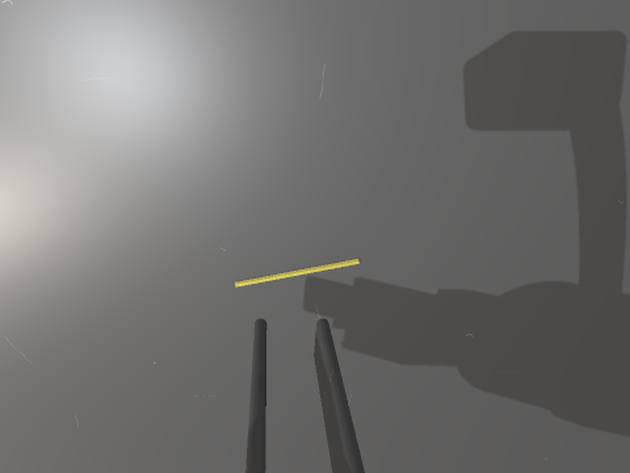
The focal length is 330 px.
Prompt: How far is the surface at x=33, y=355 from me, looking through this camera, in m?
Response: 0.190 metres

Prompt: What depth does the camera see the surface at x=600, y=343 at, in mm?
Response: 211 millimetres

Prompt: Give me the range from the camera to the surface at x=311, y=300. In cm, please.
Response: 18.6 centimetres

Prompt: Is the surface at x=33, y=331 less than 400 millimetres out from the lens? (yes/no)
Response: Yes

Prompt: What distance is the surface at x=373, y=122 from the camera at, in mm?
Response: 149 millimetres

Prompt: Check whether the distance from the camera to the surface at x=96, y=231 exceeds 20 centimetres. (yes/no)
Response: No

